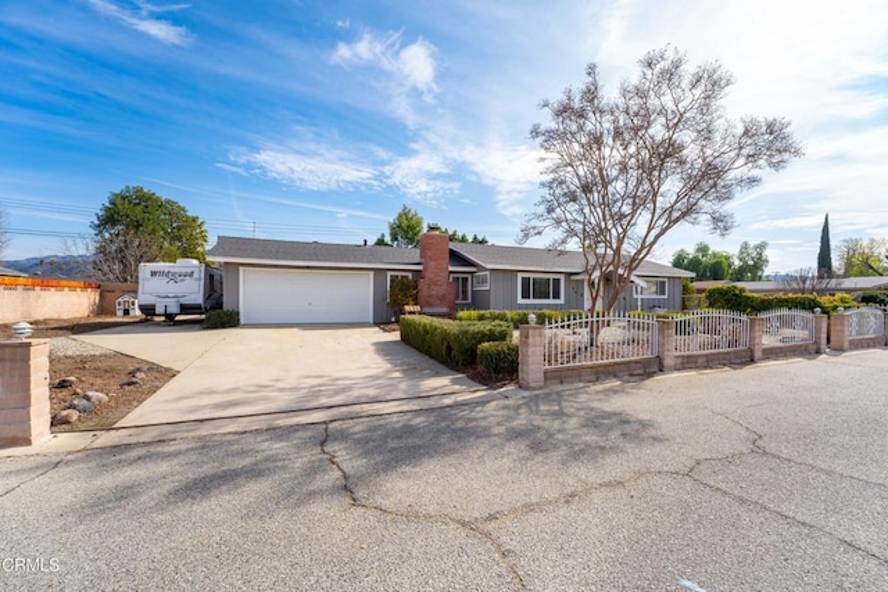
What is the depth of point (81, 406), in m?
5.24
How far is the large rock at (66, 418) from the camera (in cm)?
485.9
